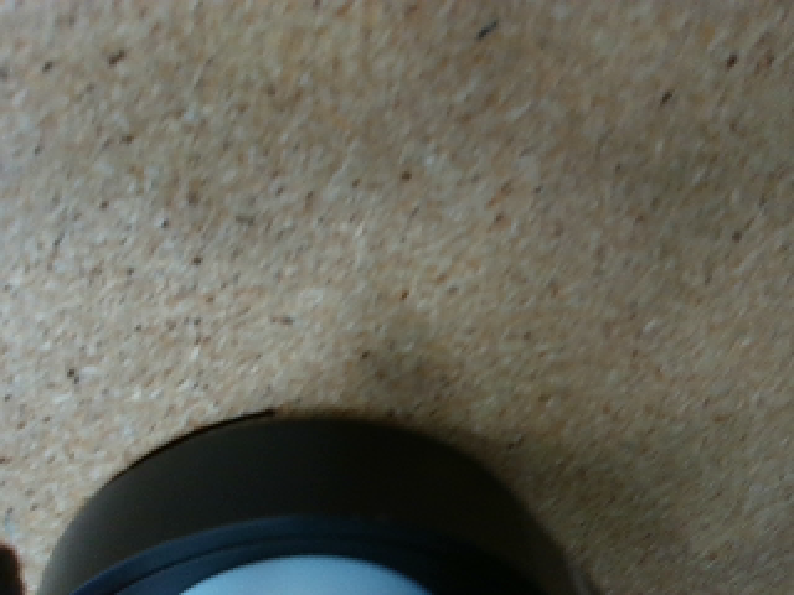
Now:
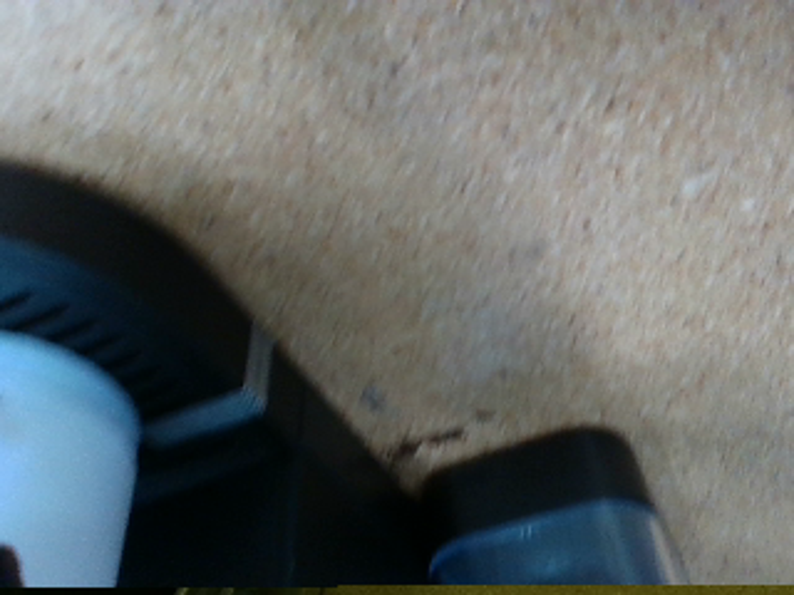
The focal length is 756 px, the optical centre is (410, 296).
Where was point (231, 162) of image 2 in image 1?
[546, 380]
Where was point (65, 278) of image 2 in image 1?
[418, 552]
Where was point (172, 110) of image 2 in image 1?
[489, 338]
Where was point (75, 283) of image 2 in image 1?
[428, 556]
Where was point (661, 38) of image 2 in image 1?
out of view
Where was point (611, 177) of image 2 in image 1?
out of view
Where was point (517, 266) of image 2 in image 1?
out of view
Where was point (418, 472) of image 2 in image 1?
out of view
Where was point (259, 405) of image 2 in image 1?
out of view
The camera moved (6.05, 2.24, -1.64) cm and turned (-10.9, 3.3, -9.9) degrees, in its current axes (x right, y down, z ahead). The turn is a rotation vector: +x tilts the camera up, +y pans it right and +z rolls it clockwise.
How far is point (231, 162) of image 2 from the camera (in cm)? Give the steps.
Same point in image 1: (546, 380)
Lens distortion: small
With the camera's turn undone = (546, 380) rotated by (10.9, -3.3, 9.9) degrees = (497, 254)
Shift in x = 497 - 231 = 266 px
Pixels from centre = 497 - 410 = 87 px
Depth = (focal length * move right - pixels from centre * move ahead) / shift = (756 * 6.05 - 87 * (-1.64)) / 266 = (4573.8 - (-142.68)) / 266 = 4716.48 / 266 = 17.7 cm
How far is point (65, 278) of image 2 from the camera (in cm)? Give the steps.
Same point in image 1: (418, 552)
Lens distortion: small
With the camera's turn undone = (418, 552) rotated by (10.9, -3.3, 9.9) degrees = (345, 395)
Shift in x = 345 - 65 = 280 px
Pixels from centre = 345 - 410 = -65 px
Depth = (focal length * move right - pixels from centre * move ahead) / shift = (756 * 6.05 - (-65) * (-1.64)) / 280 = (4573.8 - 106.6) / 280 = 4467.2 / 280 = 16.0 cm
